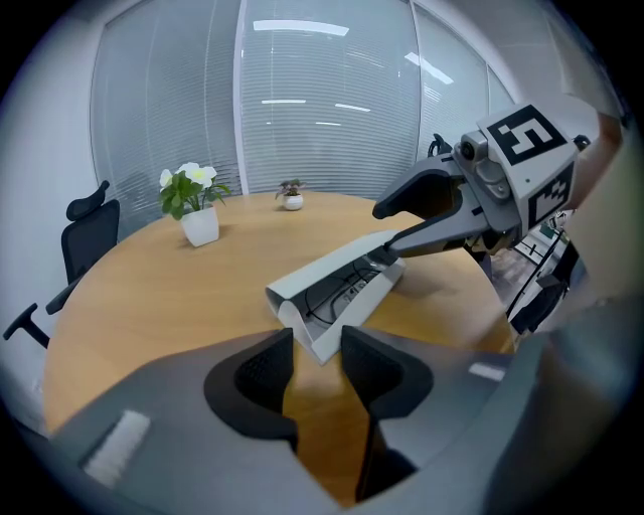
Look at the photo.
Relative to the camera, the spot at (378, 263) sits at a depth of 19 centimeters.
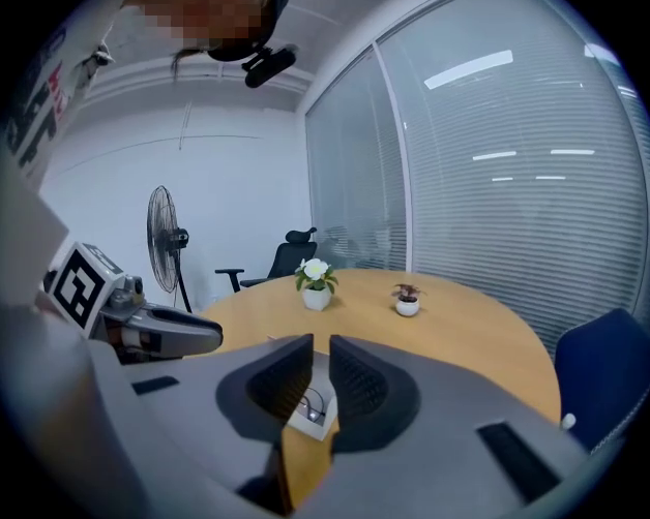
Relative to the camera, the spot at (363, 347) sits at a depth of 9 centimeters.
